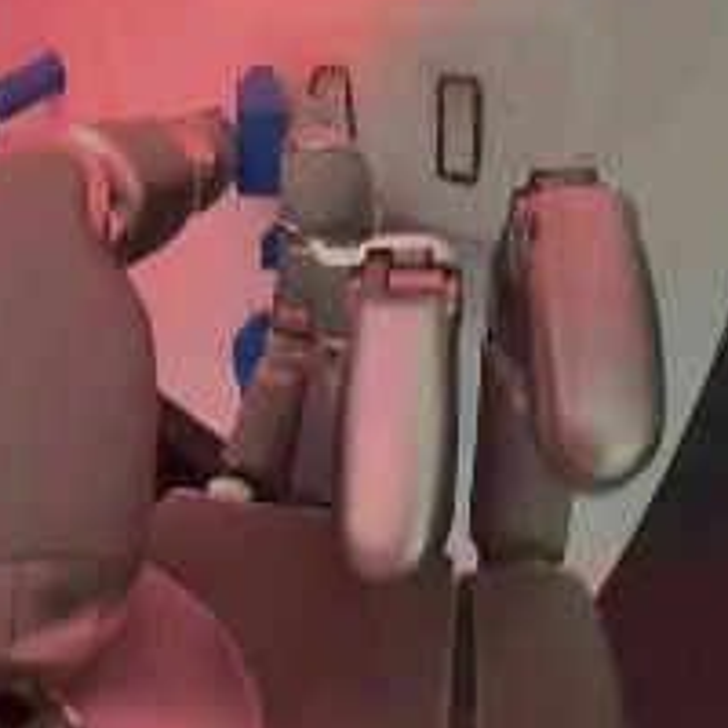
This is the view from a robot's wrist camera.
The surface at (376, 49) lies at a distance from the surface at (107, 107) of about 13.5 cm.
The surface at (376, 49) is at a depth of 11.9 cm.
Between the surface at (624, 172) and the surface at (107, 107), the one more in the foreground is the surface at (624, 172).
